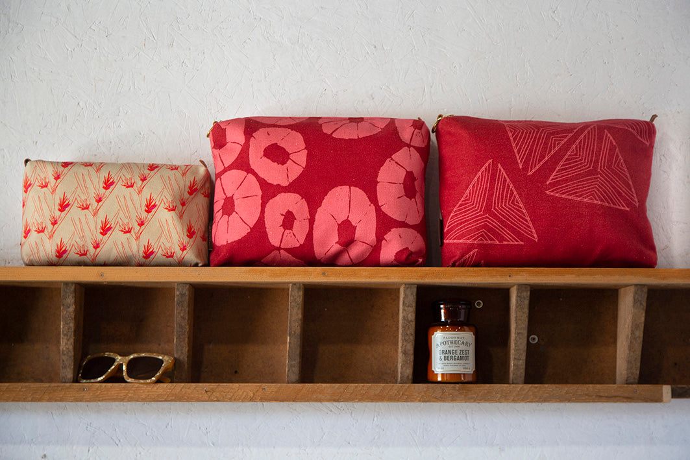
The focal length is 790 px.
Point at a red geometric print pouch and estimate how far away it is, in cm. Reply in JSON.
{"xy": [319, 191], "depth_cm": 117.0}
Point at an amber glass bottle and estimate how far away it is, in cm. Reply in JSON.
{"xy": [452, 343], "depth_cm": 114.8}
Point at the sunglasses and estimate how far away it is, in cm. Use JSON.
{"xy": [129, 368], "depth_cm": 121.4}
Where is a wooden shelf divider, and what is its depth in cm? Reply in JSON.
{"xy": [518, 333], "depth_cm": 116.6}
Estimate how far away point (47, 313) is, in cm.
122.9
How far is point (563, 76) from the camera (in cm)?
129.0
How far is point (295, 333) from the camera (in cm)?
116.0
